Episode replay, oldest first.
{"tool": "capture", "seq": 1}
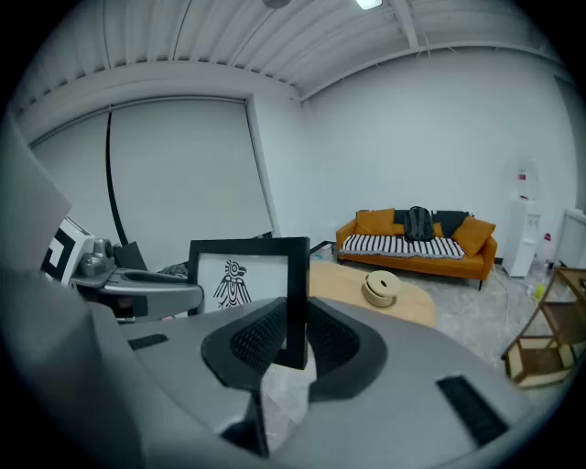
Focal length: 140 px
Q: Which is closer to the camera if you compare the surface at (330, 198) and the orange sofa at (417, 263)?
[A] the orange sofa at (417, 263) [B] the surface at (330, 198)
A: A
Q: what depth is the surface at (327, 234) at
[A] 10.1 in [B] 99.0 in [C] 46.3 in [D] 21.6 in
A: B
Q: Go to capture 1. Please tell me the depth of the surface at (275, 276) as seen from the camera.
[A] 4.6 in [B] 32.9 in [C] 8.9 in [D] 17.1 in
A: A
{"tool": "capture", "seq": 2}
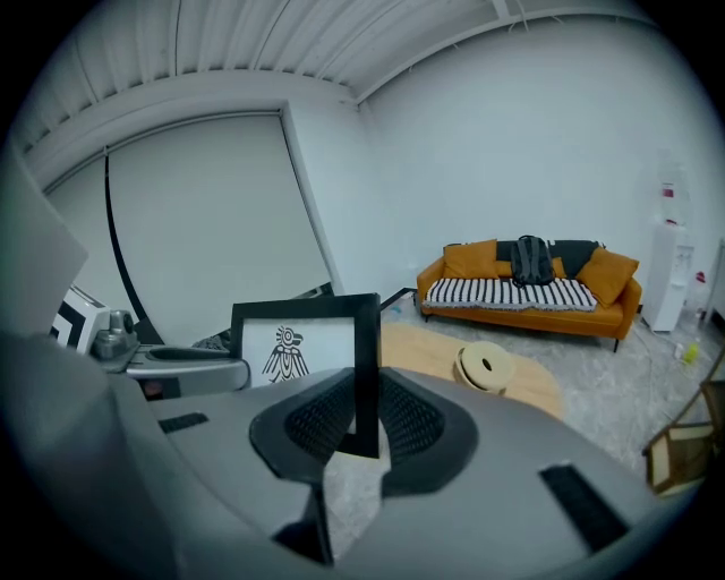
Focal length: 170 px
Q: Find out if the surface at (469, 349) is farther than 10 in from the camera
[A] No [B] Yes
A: B
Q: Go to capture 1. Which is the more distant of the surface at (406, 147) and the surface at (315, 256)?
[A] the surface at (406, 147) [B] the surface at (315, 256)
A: B
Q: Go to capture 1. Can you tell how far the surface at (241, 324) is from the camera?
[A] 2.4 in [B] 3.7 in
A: A
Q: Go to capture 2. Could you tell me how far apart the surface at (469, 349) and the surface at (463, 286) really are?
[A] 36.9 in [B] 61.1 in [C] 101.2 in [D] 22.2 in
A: A
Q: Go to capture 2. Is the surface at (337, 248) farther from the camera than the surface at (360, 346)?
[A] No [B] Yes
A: B
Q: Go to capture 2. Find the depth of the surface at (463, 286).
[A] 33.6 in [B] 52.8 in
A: B
